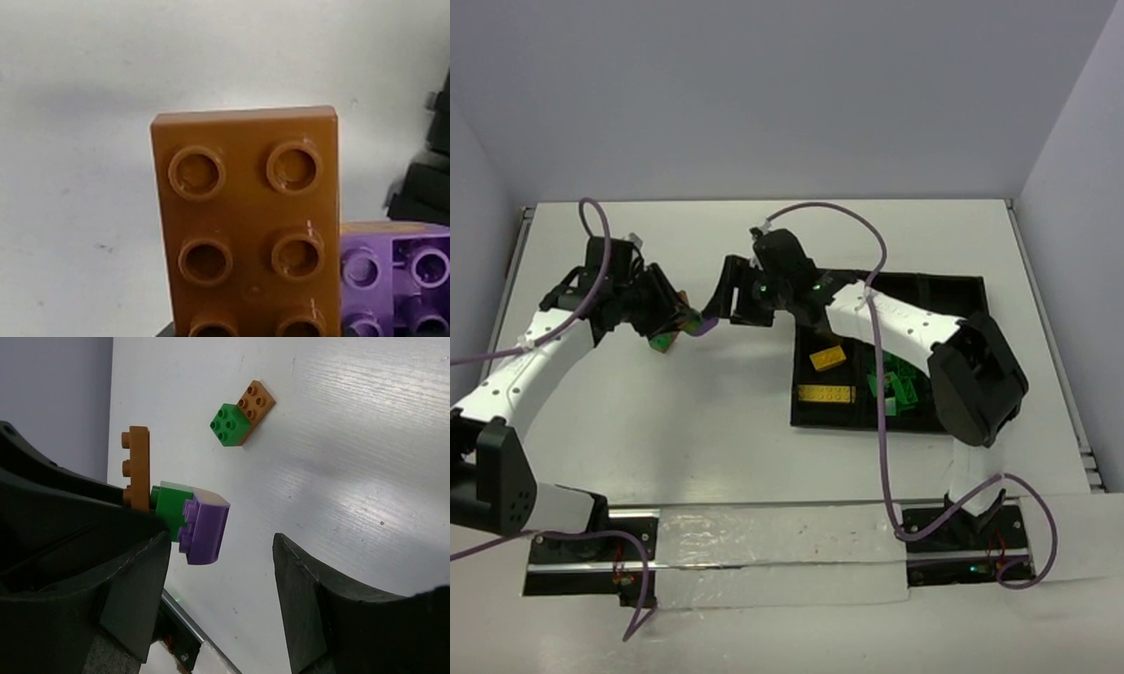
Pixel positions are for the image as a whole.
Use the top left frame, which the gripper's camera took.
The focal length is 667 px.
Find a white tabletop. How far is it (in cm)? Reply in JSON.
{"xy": [55, 153], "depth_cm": 25.1}
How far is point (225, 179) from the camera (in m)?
0.120
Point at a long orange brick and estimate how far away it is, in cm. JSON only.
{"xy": [247, 229], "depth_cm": 12.4}
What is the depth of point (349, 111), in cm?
32.8
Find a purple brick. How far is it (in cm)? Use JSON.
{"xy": [400, 280], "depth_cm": 15.9}
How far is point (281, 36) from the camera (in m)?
0.290
